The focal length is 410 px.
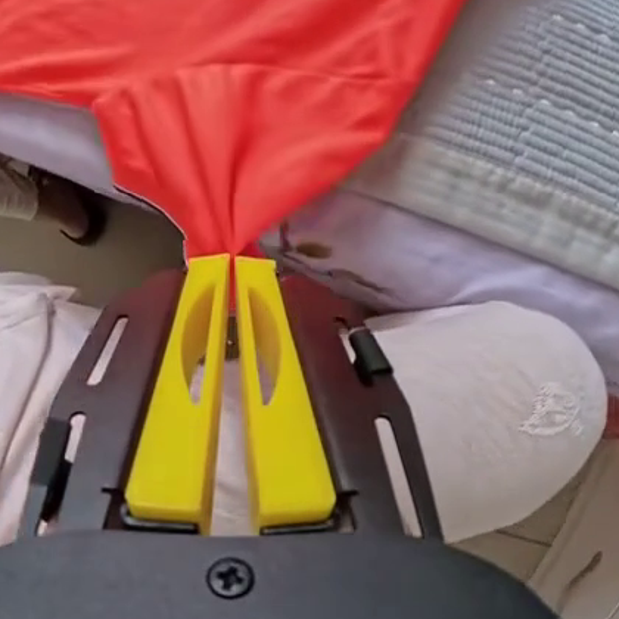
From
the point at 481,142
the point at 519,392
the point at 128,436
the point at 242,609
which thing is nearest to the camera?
the point at 242,609

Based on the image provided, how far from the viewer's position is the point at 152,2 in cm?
27.4

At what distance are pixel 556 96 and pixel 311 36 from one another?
0.178 m

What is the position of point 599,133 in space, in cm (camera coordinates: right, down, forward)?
(20.7, -11.2, 23.7)

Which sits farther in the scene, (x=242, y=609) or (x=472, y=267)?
(x=472, y=267)

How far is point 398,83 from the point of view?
0.238m

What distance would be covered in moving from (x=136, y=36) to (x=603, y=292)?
407 mm

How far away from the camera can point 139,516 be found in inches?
2.34

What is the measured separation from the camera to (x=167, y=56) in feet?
0.889

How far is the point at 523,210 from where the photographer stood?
0.821ft

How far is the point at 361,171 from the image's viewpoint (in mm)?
268

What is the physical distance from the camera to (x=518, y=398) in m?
0.195

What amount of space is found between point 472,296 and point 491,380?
0.081m

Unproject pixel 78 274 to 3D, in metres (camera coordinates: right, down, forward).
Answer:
(-0.561, -0.076, 0.907)

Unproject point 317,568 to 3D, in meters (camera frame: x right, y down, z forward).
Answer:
(0.002, 0.034, 0.050)

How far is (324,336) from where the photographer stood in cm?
9.3

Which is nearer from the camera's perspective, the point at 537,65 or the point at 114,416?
the point at 114,416

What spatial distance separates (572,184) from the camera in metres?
0.243

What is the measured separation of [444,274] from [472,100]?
119 millimetres

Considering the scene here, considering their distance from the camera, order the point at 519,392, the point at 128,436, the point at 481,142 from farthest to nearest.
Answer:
1. the point at 481,142
2. the point at 519,392
3. the point at 128,436

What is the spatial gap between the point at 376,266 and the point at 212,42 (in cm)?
20.5

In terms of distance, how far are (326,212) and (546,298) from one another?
0.523 feet

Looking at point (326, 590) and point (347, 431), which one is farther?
point (347, 431)
